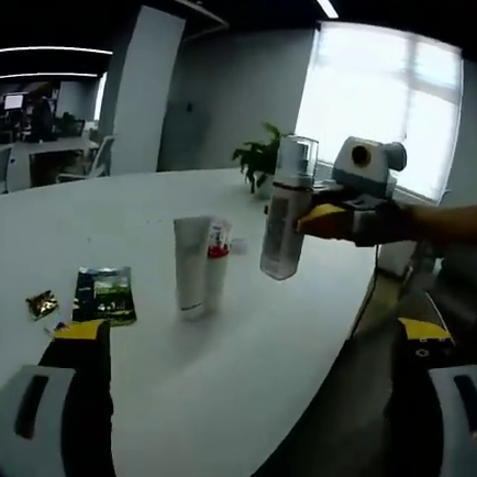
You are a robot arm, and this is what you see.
How broad is the white tube seen at <190, 229>? Answer: Width-wise, the white tube seen at <190, 229> comes in at 1.7 inches.
what depth is the white tube seen at <190, 229> at Answer: The camera depth at the white tube seen at <190, 229> is 11.7 inches.
